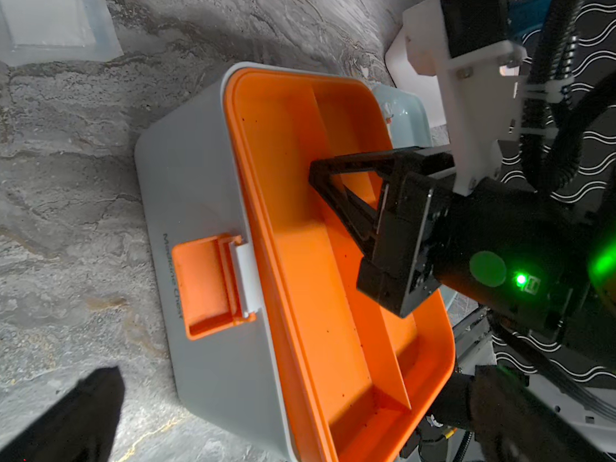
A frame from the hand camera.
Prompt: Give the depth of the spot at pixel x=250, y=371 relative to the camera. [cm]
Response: 21.6cm

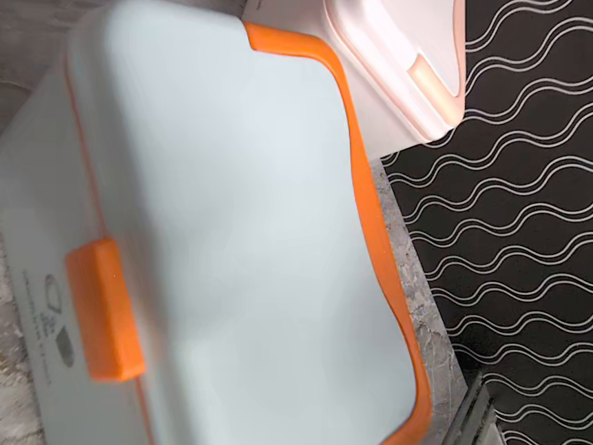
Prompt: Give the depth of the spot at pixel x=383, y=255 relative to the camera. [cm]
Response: 24.7cm

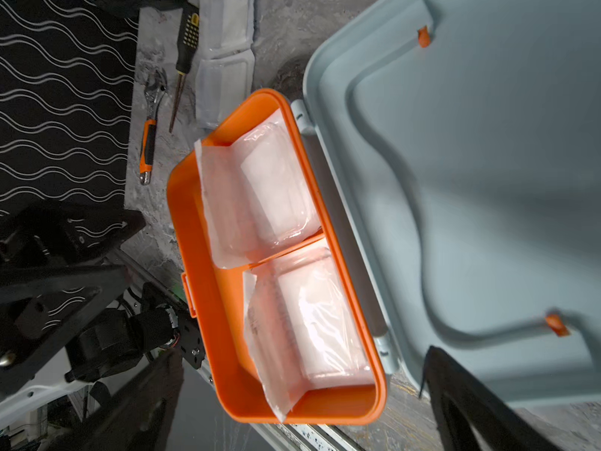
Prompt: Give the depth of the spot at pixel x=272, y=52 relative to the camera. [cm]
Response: 32.4cm

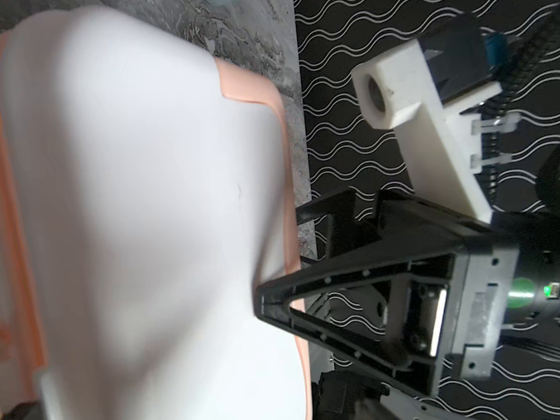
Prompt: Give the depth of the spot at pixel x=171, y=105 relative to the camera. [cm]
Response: 10.4cm

